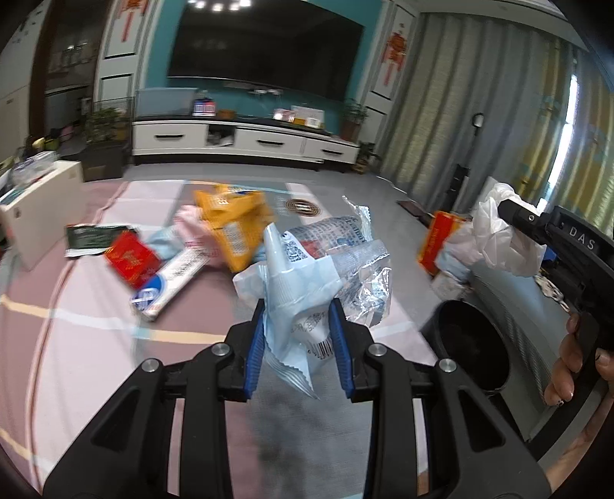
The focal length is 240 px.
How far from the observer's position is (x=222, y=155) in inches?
70.34

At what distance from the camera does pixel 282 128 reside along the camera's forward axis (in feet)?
5.92

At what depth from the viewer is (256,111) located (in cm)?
186.6

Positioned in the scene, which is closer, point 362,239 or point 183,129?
point 362,239

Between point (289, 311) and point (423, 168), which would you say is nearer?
point (289, 311)

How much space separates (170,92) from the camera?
4.348 feet

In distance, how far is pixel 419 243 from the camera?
5.027 feet

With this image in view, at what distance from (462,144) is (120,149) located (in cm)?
284.4

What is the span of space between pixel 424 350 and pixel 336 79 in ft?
7.87

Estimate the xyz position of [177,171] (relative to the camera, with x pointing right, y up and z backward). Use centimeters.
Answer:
(-90.2, 57.1, -154.4)

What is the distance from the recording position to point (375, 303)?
0.453ft

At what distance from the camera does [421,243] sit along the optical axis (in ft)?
5.02

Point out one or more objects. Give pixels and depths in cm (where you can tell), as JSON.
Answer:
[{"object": "TV cabinet", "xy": [245, 139], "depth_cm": 175.4}, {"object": "white box", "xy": [42, 214]}, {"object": "dark green packet", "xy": [89, 236]}, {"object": "red packet", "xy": [132, 259], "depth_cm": 26.1}, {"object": "pink checked table", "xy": [77, 345]}, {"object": "black trash bin", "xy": [472, 345], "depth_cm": 38.3}]

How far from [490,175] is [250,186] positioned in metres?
2.02

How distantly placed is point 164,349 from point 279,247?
0.21 m

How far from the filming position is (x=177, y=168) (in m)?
1.58

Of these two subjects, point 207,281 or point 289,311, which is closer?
point 289,311

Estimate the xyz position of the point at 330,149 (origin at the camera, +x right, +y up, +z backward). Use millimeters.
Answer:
(313, 927, -2094)
